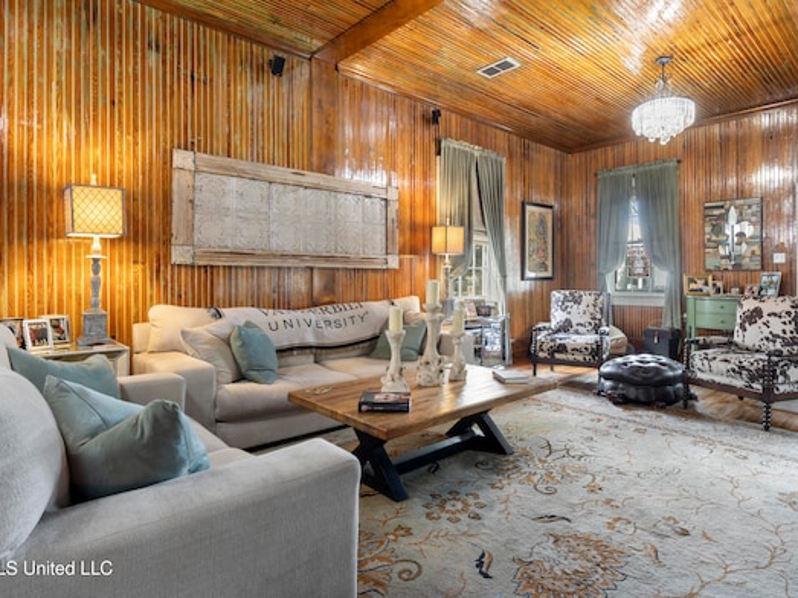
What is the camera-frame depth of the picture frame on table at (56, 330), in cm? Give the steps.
Opposite edges: (56, 314), (56, 347)
Actual size parallel to the image plane: about 20.6 cm
Size in pixels = 347 - 314 = 33 px
Focal length: about 470 px
Distance = focal length * actual size / size in pixels = 470 * 20.6 / 33 = 293.4 cm
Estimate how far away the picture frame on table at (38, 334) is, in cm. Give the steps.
Opposite edges: (37, 318), (37, 350)
Actual size parallel to the image plane: about 19.6 cm
Size in pixels = 350 - 318 = 32 px
Distance = focal length * actual size / size in pixels = 470 * 19.6 / 32 = 287.9 cm
